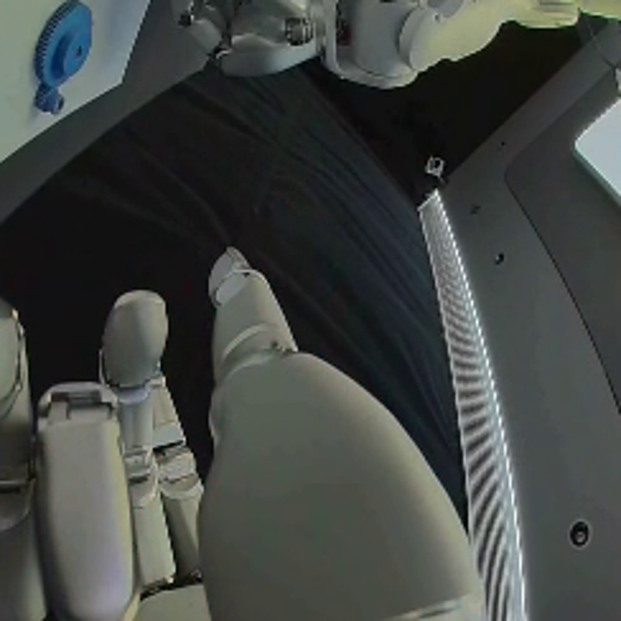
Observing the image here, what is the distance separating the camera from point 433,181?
3034 millimetres

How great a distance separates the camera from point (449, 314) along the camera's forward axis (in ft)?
7.654

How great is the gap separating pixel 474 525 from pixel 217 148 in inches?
70.86

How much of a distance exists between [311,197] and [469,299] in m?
1.307

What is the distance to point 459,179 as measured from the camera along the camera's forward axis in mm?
2874

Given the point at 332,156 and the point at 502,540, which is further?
the point at 332,156

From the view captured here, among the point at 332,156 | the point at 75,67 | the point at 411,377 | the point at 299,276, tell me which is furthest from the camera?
the point at 332,156

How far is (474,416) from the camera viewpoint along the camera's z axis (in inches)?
72.61

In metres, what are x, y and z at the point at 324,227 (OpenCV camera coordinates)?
(0.067, -0.294, 1.534)

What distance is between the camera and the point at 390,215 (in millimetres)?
2371

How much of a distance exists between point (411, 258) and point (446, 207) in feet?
2.711

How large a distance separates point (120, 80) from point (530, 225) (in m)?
2.467

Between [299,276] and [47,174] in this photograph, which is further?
[299,276]

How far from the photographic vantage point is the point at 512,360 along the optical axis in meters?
1.818

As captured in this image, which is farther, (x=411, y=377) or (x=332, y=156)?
(x=332, y=156)

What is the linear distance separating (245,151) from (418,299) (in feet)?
4.264

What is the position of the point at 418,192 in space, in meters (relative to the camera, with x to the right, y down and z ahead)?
(0.997, -0.869, 3.071)

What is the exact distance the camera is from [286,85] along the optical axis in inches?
79.16

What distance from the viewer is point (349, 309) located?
1.410 metres

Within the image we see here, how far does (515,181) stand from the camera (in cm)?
237.6

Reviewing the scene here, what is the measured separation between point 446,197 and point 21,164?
3.100 metres

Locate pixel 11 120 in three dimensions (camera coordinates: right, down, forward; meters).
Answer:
(-0.225, -0.135, 0.192)

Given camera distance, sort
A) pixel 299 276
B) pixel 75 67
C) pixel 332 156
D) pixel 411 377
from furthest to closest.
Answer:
pixel 332 156
pixel 411 377
pixel 299 276
pixel 75 67
